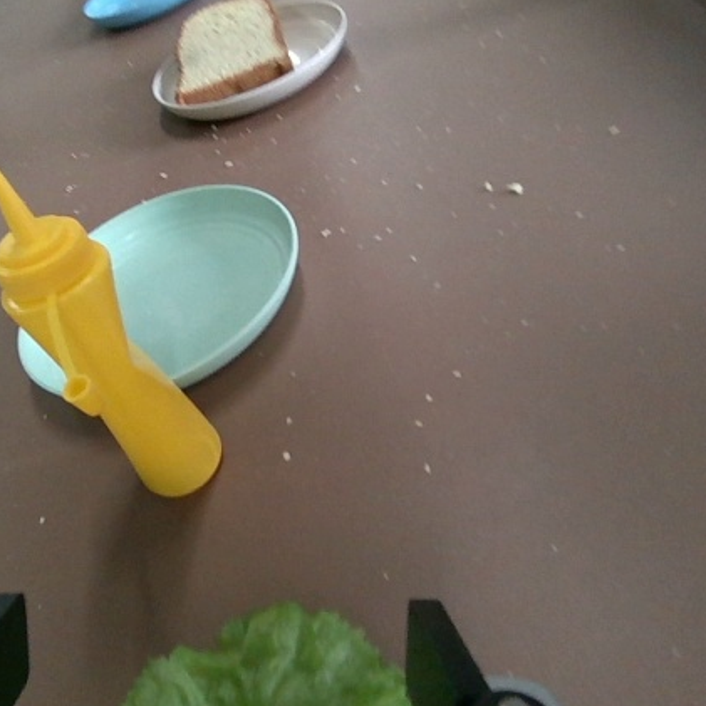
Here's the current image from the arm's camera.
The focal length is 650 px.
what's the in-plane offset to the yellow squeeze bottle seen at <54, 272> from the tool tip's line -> For the TCP to aim directly at the yellow squeeze bottle, the required in-plane correction is 6.4cm to the left and 8.8cm up.
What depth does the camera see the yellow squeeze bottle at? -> The z-distance from the camera to the yellow squeeze bottle is 23.3cm.
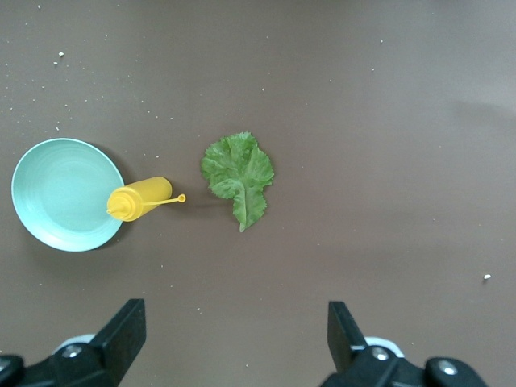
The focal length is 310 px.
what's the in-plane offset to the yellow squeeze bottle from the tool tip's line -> For the TCP to aim directly at the yellow squeeze bottle, the required in-plane correction is 15.4cm to the left and 2.3cm up.
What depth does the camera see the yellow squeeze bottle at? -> The z-distance from the camera to the yellow squeeze bottle is 40.5cm.
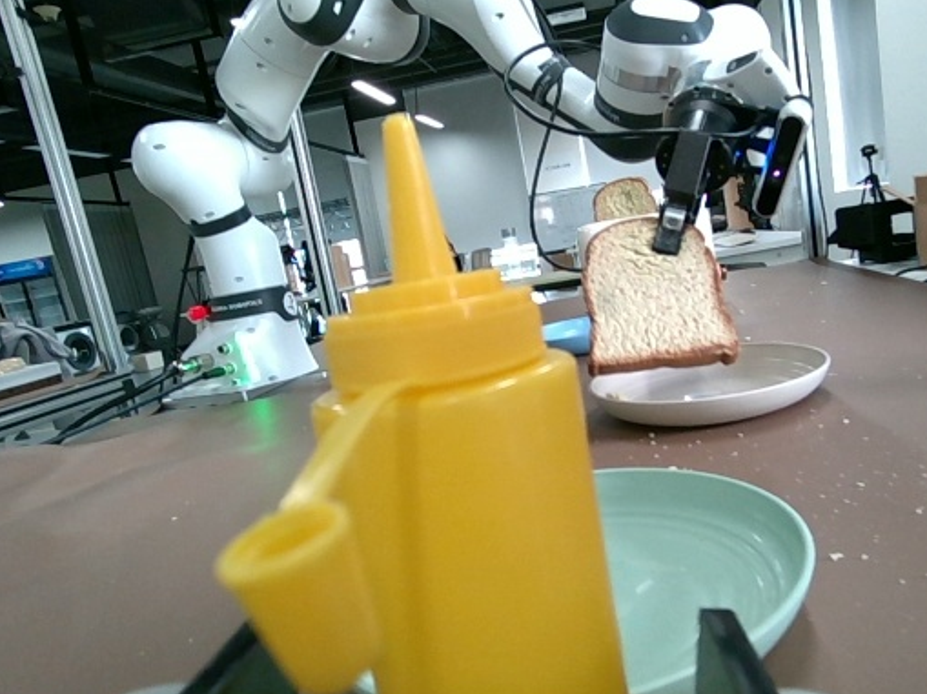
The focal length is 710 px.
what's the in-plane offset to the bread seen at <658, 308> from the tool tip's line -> For the TCP to aim directly at the bread seen at <658, 308>, the required in-plane correction is 10.1cm to the right and 6.0cm up.
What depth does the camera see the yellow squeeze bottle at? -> The z-distance from the camera to the yellow squeeze bottle is 10.9cm.
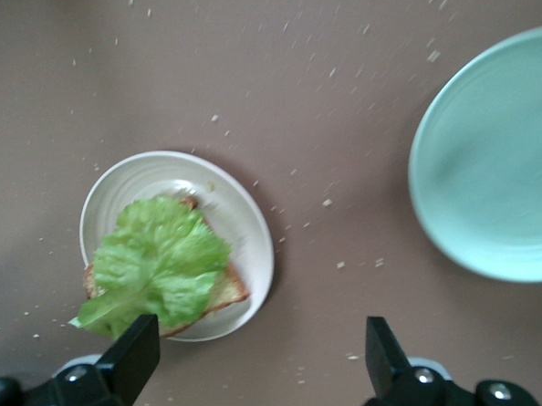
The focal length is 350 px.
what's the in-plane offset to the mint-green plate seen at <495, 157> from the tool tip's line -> For the TCP to aim directly at the mint-green plate, the required in-plane correction is 18.5cm to the right and 7.6cm up.
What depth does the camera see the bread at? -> The z-distance from the camera to the bread is 34.6cm.
